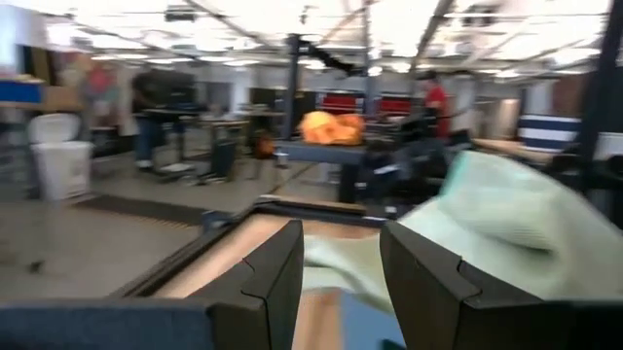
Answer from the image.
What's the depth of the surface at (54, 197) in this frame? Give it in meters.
It's roughly 3.44 m from the lens.

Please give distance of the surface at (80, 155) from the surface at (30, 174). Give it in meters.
It comes to 0.63 m.

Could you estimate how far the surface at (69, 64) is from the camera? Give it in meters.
Close to 4.35 m.

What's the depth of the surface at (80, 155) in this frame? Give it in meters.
That's 3.55 m.

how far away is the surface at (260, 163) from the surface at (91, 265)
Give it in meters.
My estimate is 3.90 m.

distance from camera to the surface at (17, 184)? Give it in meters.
3.86 m or so.

